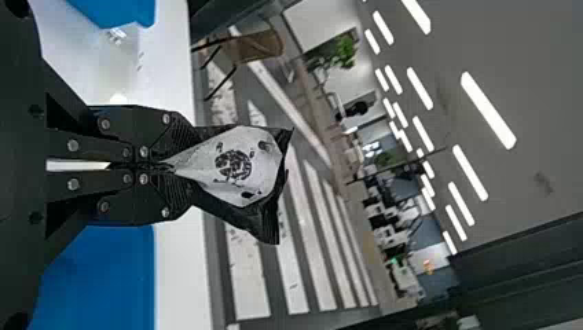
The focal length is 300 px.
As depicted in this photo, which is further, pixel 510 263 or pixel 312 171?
pixel 312 171

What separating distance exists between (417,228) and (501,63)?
4.248 metres

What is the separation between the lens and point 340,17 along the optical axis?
23.736 feet

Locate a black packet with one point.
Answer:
(237, 164)

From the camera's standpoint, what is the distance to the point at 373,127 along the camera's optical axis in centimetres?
690.2

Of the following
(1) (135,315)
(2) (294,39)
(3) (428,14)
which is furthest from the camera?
(2) (294,39)

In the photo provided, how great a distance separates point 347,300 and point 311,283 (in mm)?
1123

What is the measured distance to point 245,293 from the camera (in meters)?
1.848

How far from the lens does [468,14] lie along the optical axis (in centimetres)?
348.7

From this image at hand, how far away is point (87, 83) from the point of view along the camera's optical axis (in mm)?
391

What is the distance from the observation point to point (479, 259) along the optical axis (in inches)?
47.88

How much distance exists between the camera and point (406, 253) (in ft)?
21.763

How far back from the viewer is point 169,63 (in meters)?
0.607

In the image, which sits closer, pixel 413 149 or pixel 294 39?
pixel 413 149

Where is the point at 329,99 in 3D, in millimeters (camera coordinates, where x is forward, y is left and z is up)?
(7192, -810, 1546)

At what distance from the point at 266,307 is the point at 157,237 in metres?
1.815

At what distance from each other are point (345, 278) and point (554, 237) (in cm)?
323.9

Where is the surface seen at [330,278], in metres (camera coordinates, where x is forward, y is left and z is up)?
(3.523, -0.414, -1.357)
